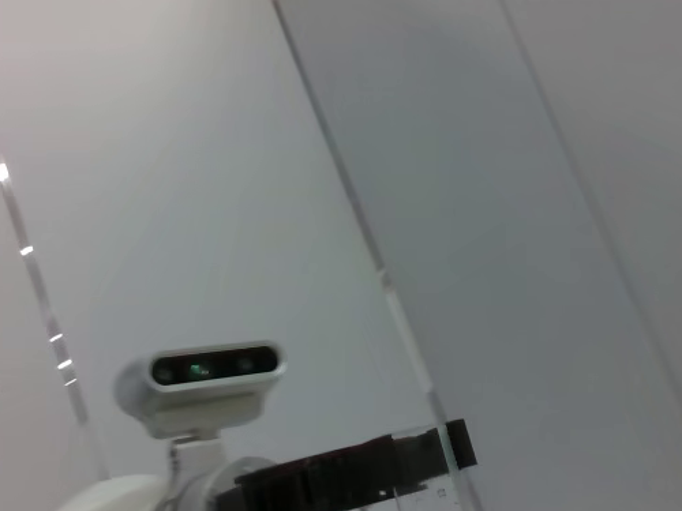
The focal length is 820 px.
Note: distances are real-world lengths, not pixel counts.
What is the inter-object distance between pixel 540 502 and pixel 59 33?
2.621 feet

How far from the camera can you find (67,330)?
3.035ft

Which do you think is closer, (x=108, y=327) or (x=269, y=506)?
(x=269, y=506)

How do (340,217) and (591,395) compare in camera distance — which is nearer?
(591,395)

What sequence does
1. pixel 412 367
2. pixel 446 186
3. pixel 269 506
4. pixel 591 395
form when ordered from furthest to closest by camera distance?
pixel 412 367 → pixel 446 186 → pixel 591 395 → pixel 269 506

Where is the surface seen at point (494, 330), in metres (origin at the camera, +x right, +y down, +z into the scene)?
(0.170, 0.083, 0.910)

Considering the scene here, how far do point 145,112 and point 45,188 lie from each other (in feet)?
0.512

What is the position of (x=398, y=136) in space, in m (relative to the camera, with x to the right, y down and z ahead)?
(0.069, -0.141, 0.987)

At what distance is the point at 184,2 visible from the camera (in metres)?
1.108

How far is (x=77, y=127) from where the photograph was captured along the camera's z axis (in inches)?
39.49

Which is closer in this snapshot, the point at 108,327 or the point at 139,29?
the point at 108,327

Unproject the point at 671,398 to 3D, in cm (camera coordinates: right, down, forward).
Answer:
(28.1, 12.2, 69.6)

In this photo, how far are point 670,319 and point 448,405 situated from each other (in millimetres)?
414

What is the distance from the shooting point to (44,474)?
872mm

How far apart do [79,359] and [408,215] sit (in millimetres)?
415

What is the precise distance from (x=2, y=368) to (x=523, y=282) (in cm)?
55.6

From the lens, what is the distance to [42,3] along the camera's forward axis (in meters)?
1.045

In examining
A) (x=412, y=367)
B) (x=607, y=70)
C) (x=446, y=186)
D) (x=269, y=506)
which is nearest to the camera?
(x=269, y=506)

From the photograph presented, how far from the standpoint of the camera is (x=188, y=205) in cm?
101.6

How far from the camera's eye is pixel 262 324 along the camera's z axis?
99.7 cm

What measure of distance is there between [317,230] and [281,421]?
248 mm

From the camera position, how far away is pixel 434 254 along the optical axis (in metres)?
0.982

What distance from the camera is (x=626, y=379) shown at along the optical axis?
0.739 meters
